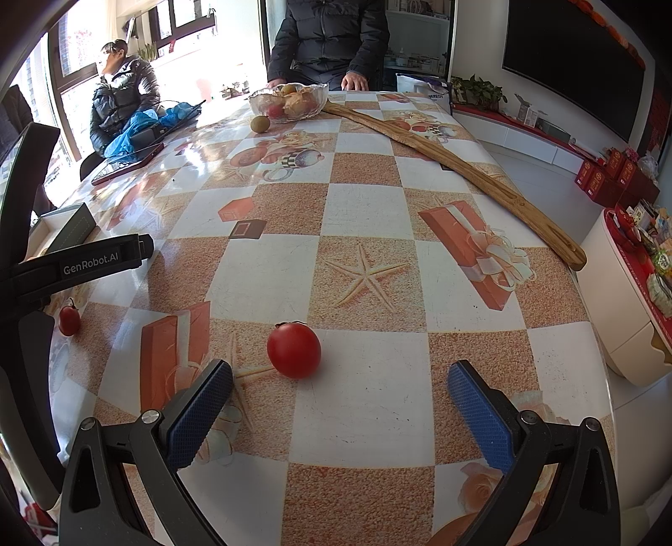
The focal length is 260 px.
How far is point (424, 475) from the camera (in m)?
0.08
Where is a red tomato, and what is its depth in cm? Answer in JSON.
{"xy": [292, 345], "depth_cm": 10.1}
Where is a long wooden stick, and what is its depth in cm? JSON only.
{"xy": [502, 194], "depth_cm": 17.9}
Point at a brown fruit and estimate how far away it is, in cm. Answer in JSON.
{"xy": [260, 124], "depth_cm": 28.4}
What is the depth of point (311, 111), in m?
0.31
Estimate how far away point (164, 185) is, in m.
0.23
